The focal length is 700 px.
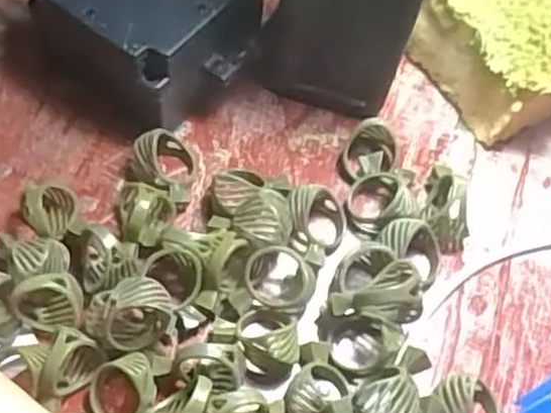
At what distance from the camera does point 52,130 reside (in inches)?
12.67

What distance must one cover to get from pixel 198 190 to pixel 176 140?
0.083ft

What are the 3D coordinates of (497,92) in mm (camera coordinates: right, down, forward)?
(95, -48, 324)

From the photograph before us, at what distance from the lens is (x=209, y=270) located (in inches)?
10.76

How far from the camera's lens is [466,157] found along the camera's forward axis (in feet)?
1.11

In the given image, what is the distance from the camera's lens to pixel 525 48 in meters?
0.32

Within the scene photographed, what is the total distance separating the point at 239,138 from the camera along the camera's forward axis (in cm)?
33.0

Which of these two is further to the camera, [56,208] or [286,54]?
[286,54]

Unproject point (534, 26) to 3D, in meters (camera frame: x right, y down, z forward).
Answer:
(0.108, -0.074, 0.322)

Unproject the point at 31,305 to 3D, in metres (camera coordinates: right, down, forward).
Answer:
(-0.099, 0.040, 0.271)

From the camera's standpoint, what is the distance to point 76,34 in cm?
32.5

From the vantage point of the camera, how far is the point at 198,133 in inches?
12.96

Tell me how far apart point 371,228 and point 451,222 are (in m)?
0.03

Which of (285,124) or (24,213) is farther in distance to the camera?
(285,124)

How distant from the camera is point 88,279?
0.921 ft

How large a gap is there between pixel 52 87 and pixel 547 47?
0.22 metres

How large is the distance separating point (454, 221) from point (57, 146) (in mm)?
178

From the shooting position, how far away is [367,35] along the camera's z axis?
0.31m

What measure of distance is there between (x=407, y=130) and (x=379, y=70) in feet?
0.12

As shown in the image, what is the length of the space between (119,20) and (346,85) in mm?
104

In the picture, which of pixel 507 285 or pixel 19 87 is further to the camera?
pixel 19 87
